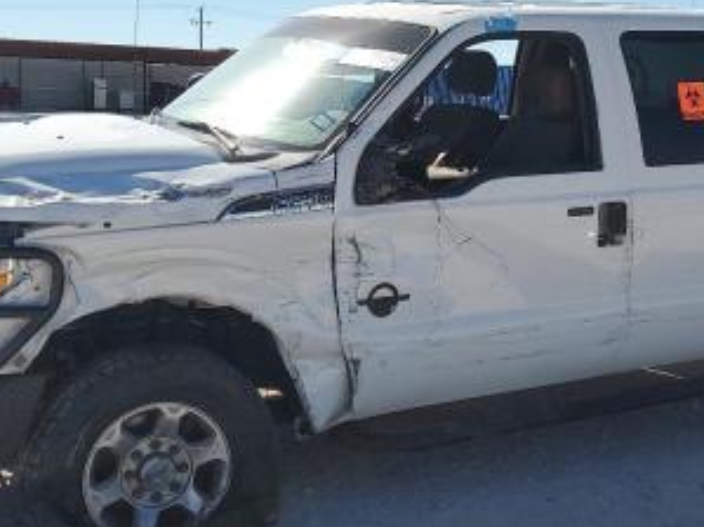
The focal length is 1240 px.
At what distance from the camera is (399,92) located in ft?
15.3

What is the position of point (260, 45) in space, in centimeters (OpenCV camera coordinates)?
(-43, -101, 574)

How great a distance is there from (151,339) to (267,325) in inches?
16.1

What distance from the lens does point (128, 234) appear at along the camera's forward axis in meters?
4.14

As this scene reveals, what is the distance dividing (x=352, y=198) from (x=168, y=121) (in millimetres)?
1366

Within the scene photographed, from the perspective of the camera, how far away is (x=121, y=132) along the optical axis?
5.09m

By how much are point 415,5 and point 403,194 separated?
1.18 m

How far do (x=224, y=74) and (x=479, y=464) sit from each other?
2.11 m

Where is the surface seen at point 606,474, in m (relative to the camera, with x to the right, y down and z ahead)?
(1.08, 0.89, 5.28)

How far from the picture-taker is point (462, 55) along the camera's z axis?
192 inches

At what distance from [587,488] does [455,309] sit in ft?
3.26

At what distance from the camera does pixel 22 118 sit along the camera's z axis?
225 inches

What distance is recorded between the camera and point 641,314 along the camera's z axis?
5198mm

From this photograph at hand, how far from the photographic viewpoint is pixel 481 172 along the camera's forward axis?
4800mm

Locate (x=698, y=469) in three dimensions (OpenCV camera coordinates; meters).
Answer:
(1.49, 0.88, 5.35)

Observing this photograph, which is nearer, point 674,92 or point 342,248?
point 342,248

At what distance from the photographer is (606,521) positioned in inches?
188

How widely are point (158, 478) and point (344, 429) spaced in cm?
97

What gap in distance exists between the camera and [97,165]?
4.43 m

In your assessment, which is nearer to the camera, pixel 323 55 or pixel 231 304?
pixel 231 304
